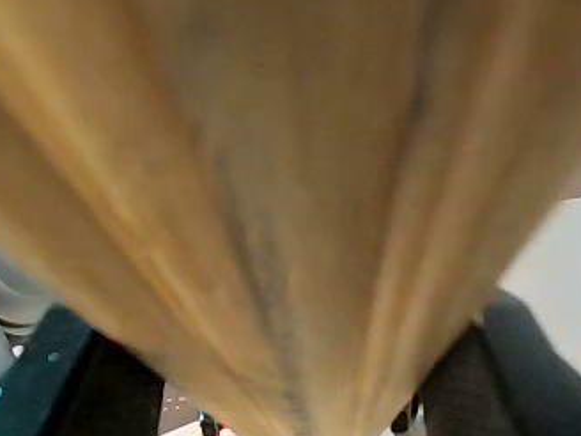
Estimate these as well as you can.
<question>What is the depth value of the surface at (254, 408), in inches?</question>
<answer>3 inches</answer>
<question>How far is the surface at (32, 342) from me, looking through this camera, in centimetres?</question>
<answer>7 centimetres</answer>
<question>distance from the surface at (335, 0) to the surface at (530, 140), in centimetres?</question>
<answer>2 centimetres</answer>
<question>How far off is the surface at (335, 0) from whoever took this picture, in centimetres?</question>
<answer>4 centimetres</answer>
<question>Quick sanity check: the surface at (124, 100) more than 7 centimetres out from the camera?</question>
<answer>No</answer>
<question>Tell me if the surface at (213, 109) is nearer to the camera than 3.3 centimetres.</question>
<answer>No</answer>
